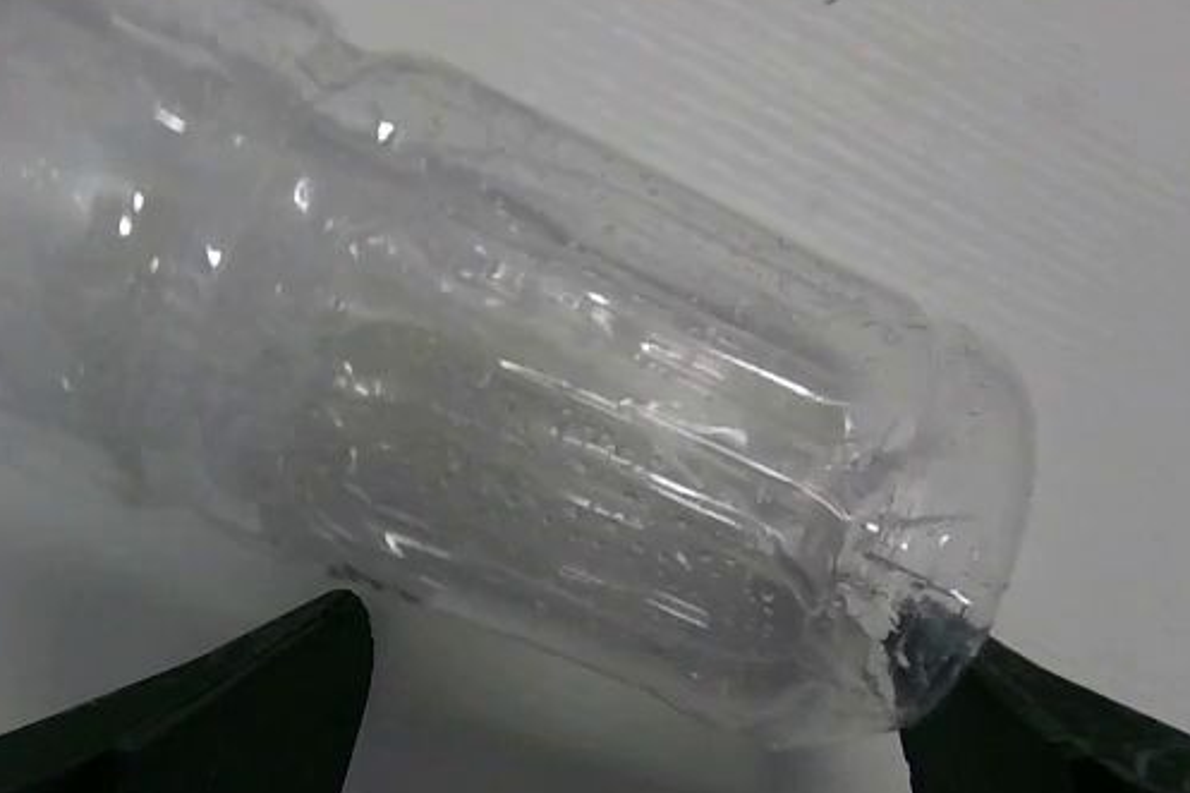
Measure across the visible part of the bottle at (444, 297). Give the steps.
Actual span ≈ 7.9 cm
Opposite edges: (340, 572), (518, 106)
Apparent span = √((518 − 340)² + (572 − 106)²) = 499 px
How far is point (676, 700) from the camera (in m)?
0.161
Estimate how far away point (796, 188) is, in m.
0.159
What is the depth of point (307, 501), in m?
0.142
